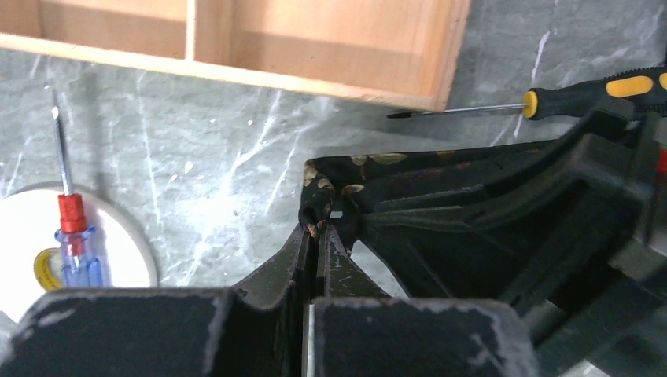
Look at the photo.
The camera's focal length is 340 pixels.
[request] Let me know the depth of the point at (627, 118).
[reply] Roughly 10.5 cm
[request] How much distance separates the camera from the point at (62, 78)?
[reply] Roughly 20.1 cm
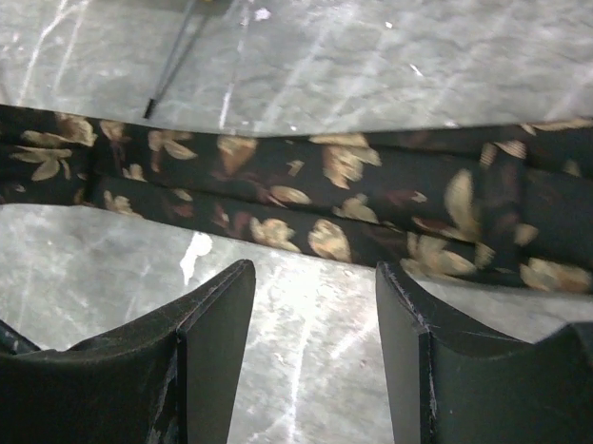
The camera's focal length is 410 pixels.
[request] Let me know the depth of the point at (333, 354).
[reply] Roughly 20.2 cm
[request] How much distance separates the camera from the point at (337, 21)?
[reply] Roughly 18.9 cm
